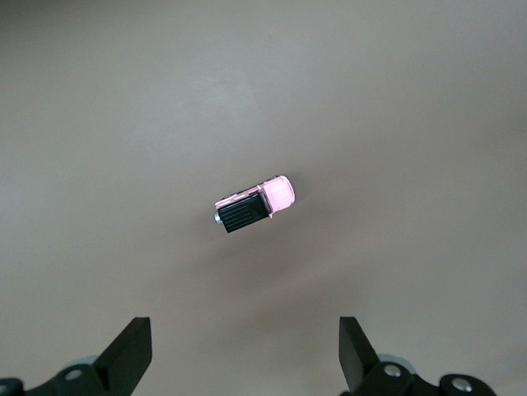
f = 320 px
In this picture, how far from the camera is the jeep located at (253,207) (millimetres)? -> 494 mm
Determine whether the gripper is lined up with the jeep located at (253,207) to a tolerance of 40 mm. -> yes
